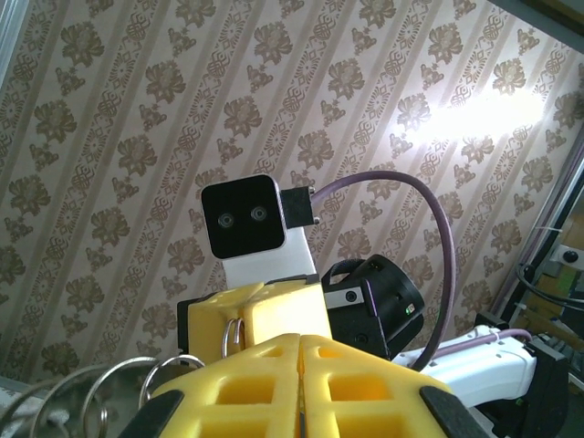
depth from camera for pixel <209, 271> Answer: ~65.7 cm
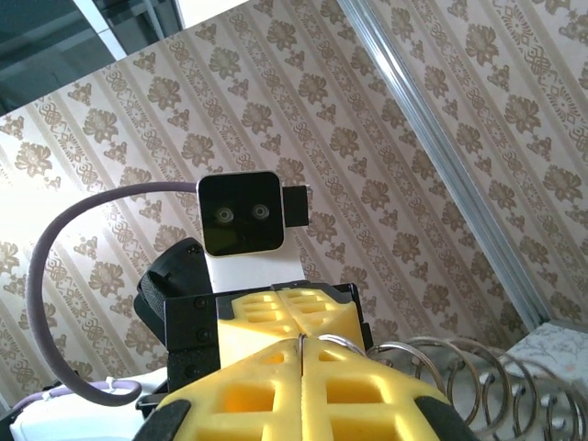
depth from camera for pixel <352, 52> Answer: ~80.7 cm
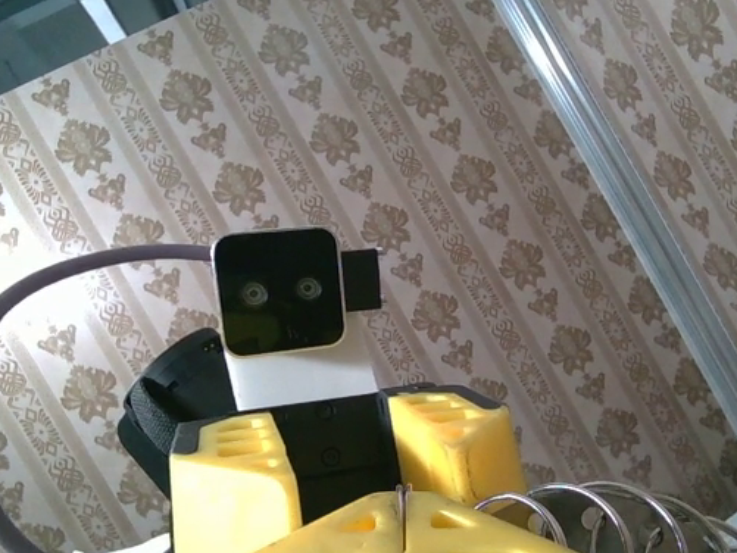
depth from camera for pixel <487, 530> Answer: ~7.4 cm
